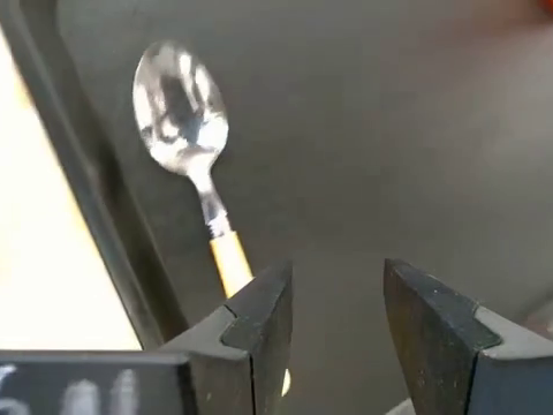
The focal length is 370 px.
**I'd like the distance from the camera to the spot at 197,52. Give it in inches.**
Approximately 8.1 in.

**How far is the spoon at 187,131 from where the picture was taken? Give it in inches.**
Depth: 7.7 in.

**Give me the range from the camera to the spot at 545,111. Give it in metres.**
The depth is 0.270 m.

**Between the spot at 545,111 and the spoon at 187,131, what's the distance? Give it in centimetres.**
Estimated: 26.7 cm.

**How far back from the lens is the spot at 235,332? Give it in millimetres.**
About 64 mm from the camera.

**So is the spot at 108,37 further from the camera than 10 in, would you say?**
no

